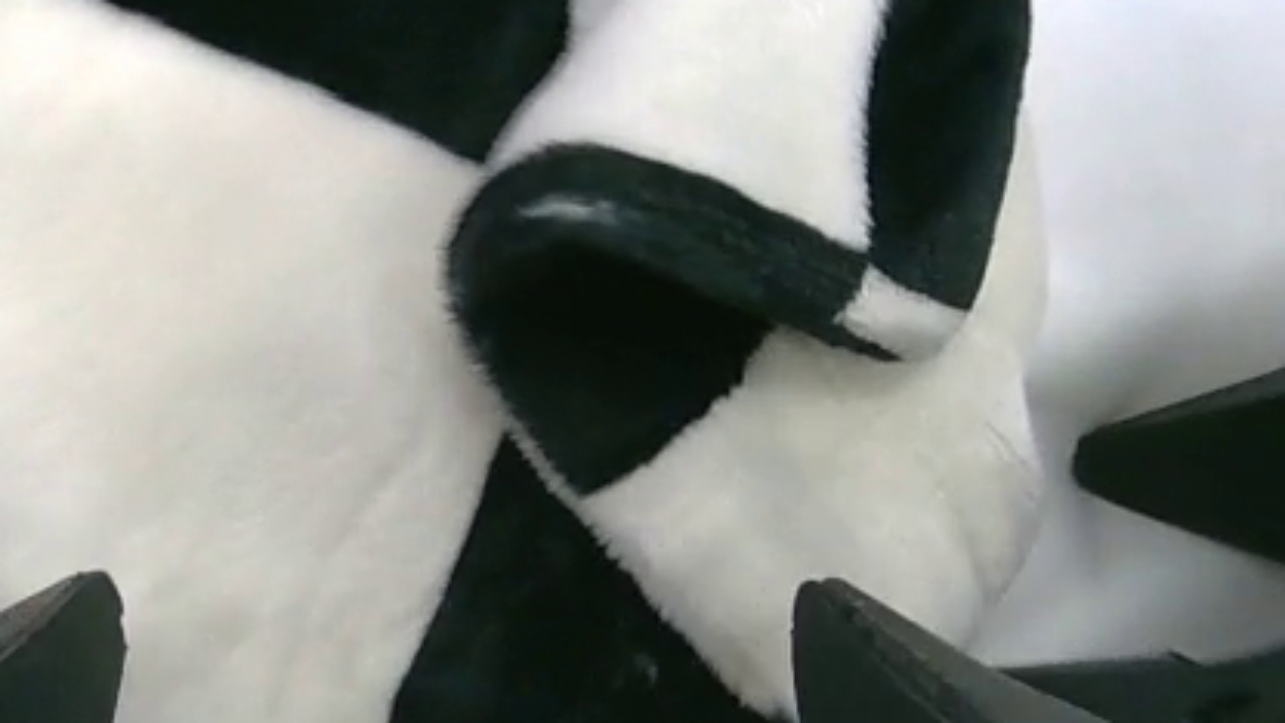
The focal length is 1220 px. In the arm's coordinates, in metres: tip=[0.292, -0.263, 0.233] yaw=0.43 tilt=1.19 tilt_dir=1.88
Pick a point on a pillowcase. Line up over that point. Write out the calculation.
Pillowcase: pixel (233, 387)
Where the gripper would land: (397, 645)
Offset right in the image ≈ -0.028 m
Offset up in the image ≈ 0.035 m
Image right, in the arm's axes = (cos(yaw), sin(yaw)) = (cos(0.43), sin(0.43)) = (0.909, 0.417)
Image up, in the arm's axes = (-sin(yaw), cos(yaw)) = (-0.417, 0.909)
Move = offset right × image right + offset up × image up = -0.028 × (0.909, 0.417) + 0.035 × (-0.417, 0.909) = (-0.040, 0.020) m
New position = tip + move = (0.292, -0.263) + (-0.040, 0.020) = (0.252, -0.243) m
Distance to move = √((-0.040)² + 0.020²) = 0.045 m
Already lined up (within 0.02 m)? 0.045 ≥ 0.02, so no
